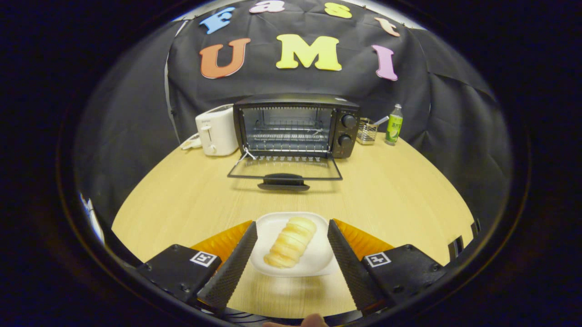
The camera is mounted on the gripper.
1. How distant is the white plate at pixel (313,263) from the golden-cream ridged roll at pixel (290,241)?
~6.2 cm
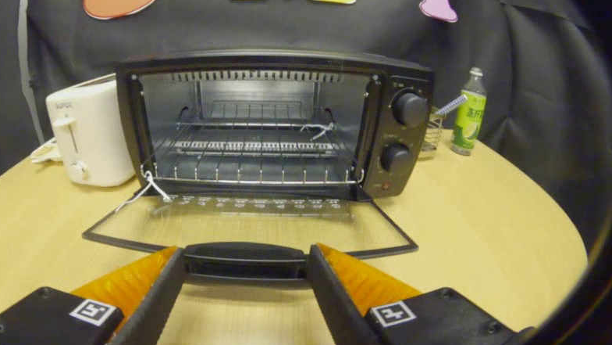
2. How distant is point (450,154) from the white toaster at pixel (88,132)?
~62.4 cm
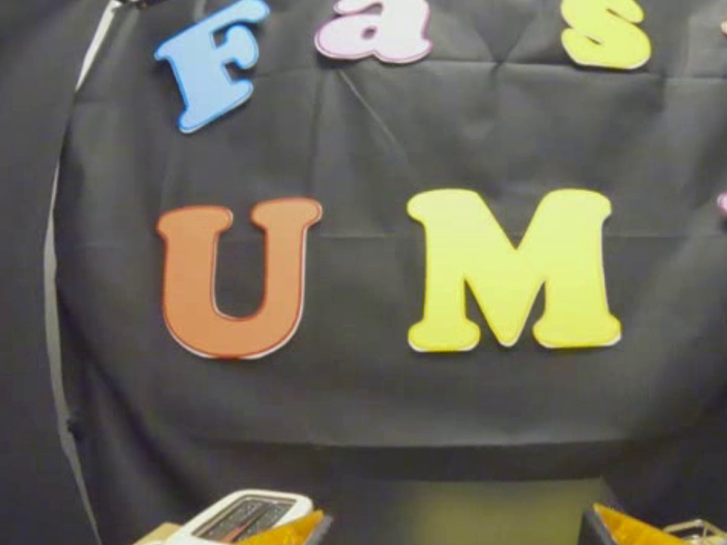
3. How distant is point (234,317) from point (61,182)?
~55.3 cm
